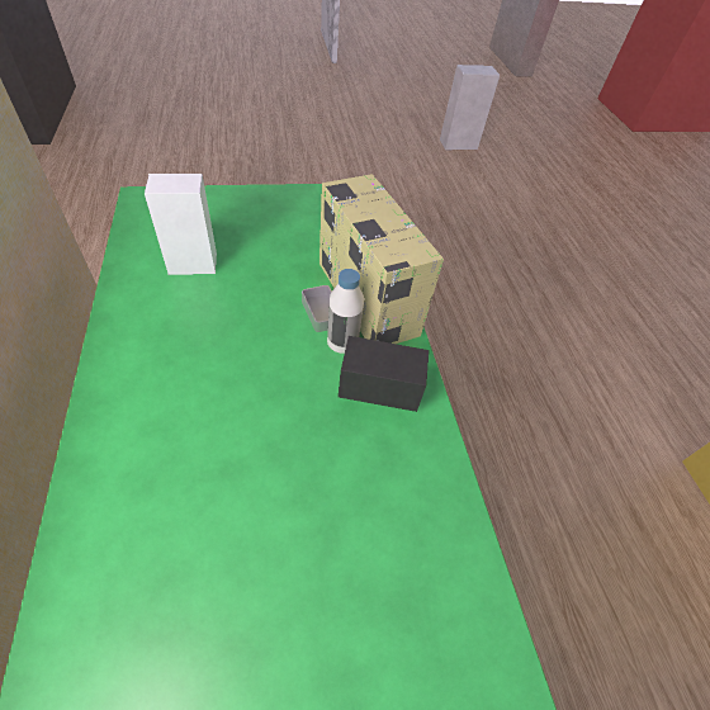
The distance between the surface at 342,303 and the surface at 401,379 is 13.7 centimetres.
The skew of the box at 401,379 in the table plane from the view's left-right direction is 9°.
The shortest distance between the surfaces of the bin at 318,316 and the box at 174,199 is 16.8 centimetres.
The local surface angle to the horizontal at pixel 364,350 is 0°.
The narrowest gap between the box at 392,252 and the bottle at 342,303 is 1.1 centimetres.
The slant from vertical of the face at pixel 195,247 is 0°.
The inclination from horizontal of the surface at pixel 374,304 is 89°.
